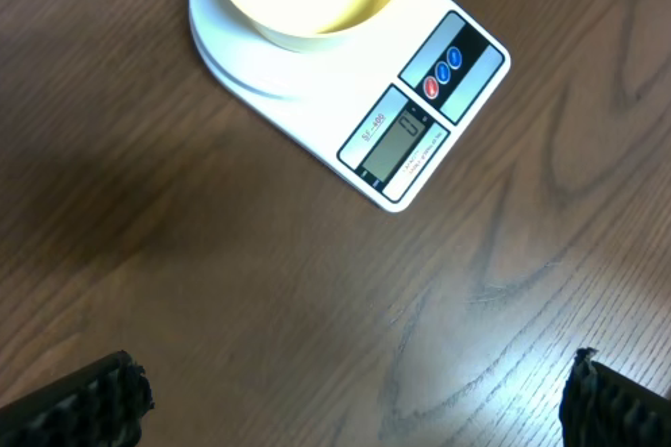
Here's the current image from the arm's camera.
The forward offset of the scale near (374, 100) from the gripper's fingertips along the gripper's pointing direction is 24.5 centimetres.
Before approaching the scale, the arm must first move 1.1 centimetres right and 1.8 centimetres up.
